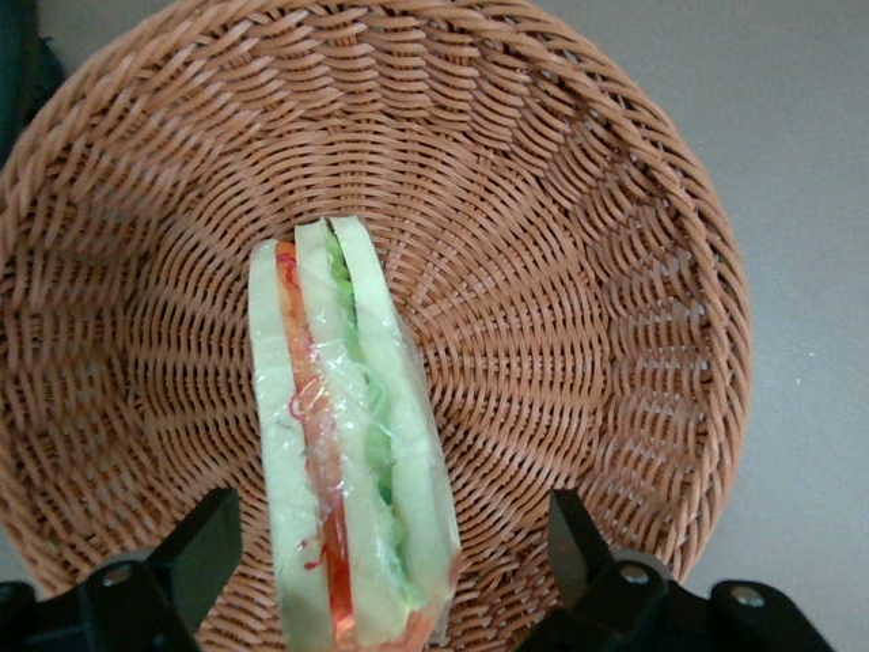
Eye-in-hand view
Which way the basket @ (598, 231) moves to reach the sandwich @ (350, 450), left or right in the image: left.
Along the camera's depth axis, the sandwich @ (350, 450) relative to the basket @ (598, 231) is closer.
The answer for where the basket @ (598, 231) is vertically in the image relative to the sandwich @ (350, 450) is up.
